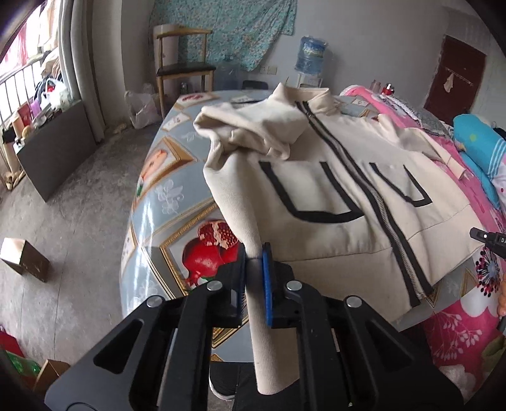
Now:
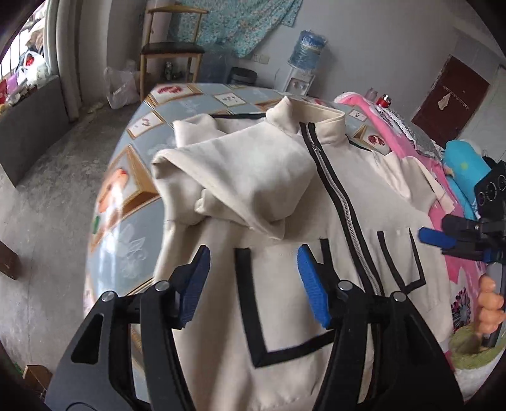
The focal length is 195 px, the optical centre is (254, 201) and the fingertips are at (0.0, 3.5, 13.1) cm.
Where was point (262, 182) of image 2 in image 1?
[268, 119]
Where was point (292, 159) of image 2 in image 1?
[287, 112]
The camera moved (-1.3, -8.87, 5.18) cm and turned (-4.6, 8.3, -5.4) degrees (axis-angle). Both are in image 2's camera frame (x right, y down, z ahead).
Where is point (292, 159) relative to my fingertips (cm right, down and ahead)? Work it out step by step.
In image 1: (287, 112)
Lens distortion: too large to triangulate
Estimated depth ≈ 22.1 cm
Right of the camera ≈ 4.4 cm
Down from the camera ≈ -4.9 cm
Offset = (right, down, depth) - fingertips = (4.4, -4.9, 22.1) - (0.0, 3.5, 13.1) = (4.4, -8.4, 9.0) cm
If I closed now, would that point be between the fingertips? no
